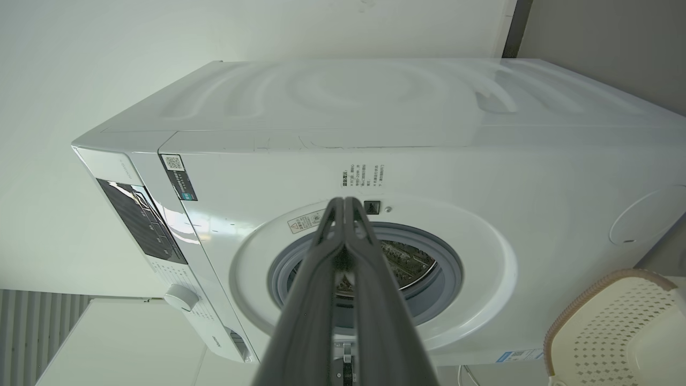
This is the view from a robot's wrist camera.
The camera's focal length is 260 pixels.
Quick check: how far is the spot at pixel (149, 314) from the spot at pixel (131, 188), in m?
1.484 m
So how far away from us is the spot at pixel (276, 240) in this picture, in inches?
15.6 in
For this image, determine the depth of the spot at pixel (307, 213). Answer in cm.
36.5 cm
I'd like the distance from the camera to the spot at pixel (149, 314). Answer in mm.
1398 mm
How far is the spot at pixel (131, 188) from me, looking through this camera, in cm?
33.1 cm
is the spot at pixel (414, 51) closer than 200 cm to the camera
Yes
